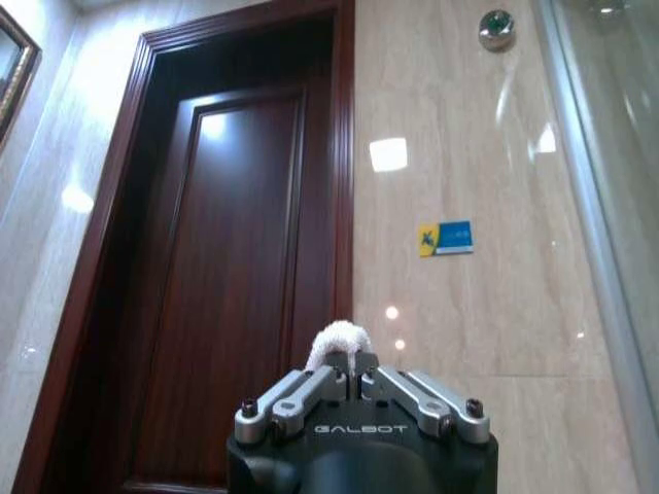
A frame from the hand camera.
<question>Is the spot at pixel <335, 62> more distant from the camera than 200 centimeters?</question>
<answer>nope</answer>
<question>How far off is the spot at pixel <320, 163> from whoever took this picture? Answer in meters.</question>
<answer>approximately 1.030 meters</answer>
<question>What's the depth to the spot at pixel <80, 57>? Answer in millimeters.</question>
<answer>approximately 1326 millimeters</answer>
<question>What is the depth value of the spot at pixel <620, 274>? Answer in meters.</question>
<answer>approximately 0.625 meters</answer>
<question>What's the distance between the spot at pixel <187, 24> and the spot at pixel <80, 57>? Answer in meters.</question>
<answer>approximately 0.503 meters</answer>
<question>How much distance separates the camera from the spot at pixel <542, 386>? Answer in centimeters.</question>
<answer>approximately 63.1 centimeters</answer>
